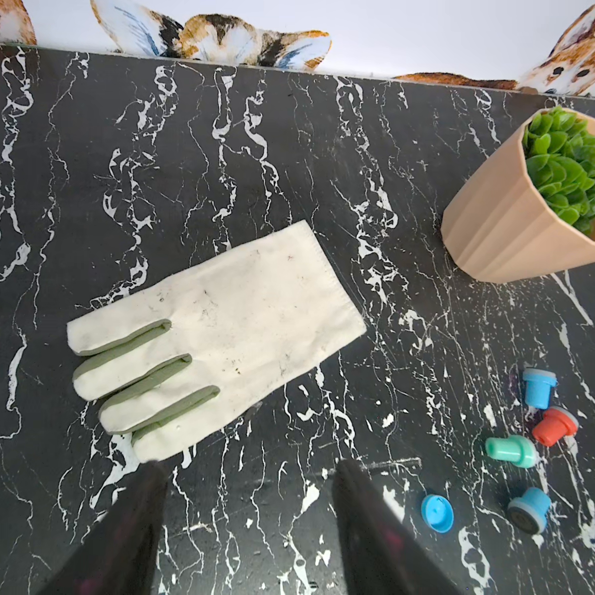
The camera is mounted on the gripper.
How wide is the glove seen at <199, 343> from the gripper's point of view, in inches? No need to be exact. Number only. 5
